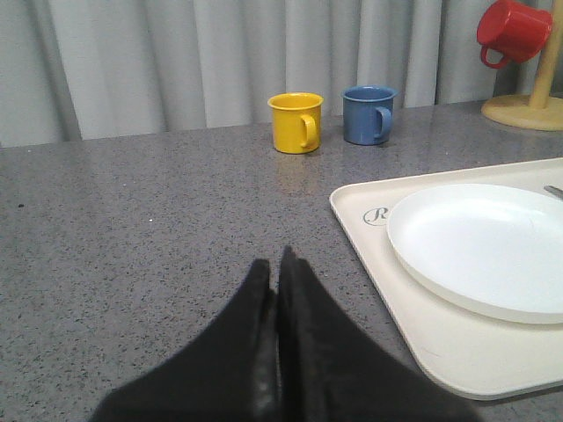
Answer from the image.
Operator: Between the surface at x=516, y=294 and the surface at x=458, y=99, what's closest to the camera? Tell me briefly.
Robot: It's the surface at x=516, y=294.
Operator: Between the surface at x=417, y=254 and the surface at x=236, y=41, what's closest to the camera? Tell me briefly.
Robot: It's the surface at x=417, y=254.
Operator: Between the surface at x=255, y=320 and the surface at x=517, y=184, what's closest to the camera? Tell me briefly.
Robot: It's the surface at x=255, y=320.
Operator: How far apart, point to point, are the surface at x=417, y=254 and the surface at x=236, y=41? Tell me briefly.
Robot: Close to 44.3 centimeters.
